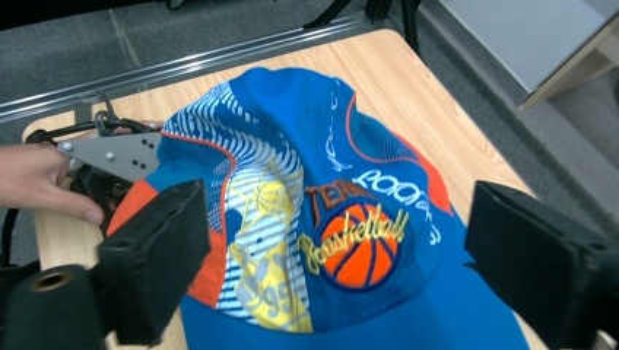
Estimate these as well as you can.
pixel of the cap ... (x=329, y=212)
viewer distance to pixel (x=289, y=18) (inches) ... 58.9
distance camera to pixel (x=102, y=266) (inches) ... 2.4
